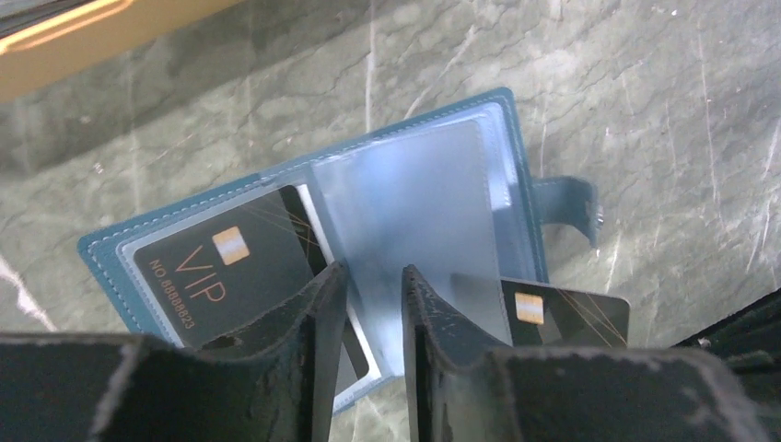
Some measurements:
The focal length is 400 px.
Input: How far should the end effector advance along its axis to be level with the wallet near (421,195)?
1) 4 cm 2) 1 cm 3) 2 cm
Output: 3
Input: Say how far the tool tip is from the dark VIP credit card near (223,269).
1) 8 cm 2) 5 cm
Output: 2
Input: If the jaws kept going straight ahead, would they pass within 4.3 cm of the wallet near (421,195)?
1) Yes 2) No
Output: 1
